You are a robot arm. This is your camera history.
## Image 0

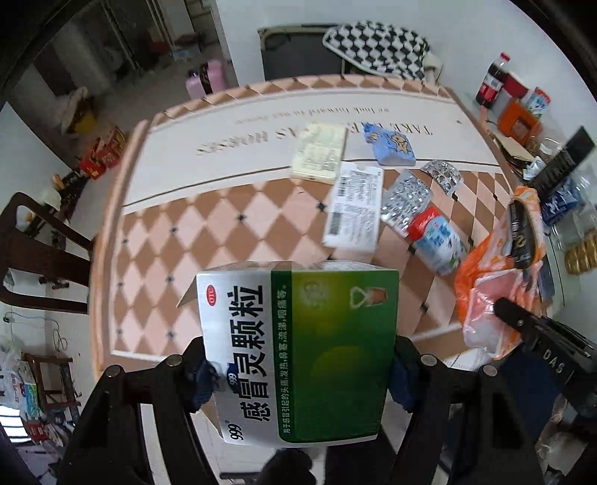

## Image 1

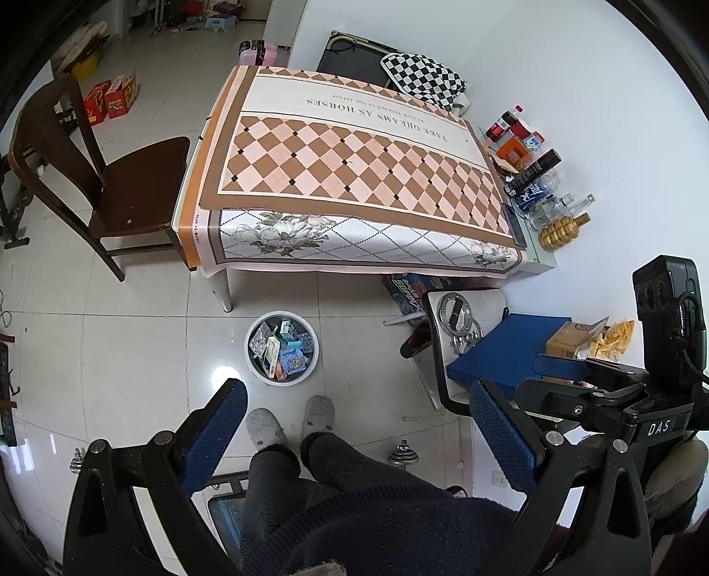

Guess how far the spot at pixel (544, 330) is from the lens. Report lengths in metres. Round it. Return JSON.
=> {"answer_m": 0.77}
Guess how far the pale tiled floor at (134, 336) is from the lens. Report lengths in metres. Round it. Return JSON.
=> {"answer_m": 0.87}
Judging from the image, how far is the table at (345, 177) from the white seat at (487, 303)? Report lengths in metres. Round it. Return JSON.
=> {"answer_m": 0.77}
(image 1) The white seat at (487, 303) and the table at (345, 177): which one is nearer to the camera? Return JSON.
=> {"answer": "table"}
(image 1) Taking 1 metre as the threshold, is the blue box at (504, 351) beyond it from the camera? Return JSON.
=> {"answer": false}
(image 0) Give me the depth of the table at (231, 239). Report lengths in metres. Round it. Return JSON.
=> {"answer_m": 0.32}
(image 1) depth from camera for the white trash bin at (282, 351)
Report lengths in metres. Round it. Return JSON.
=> {"answer_m": 0.87}
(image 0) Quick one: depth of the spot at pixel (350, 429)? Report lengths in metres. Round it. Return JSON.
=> {"answer_m": 0.07}
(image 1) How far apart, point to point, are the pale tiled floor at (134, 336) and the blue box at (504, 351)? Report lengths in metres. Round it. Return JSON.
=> {"answer_m": 1.45}
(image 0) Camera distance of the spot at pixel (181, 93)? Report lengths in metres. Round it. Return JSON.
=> {"answer_m": 1.68}
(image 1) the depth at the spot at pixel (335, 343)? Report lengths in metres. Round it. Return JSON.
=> {"answer_m": 1.21}
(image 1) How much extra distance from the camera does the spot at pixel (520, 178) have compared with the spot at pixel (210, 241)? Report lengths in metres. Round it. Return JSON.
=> {"answer_m": 0.29}
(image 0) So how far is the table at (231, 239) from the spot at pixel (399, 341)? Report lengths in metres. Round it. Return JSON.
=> {"answer_m": 0.28}
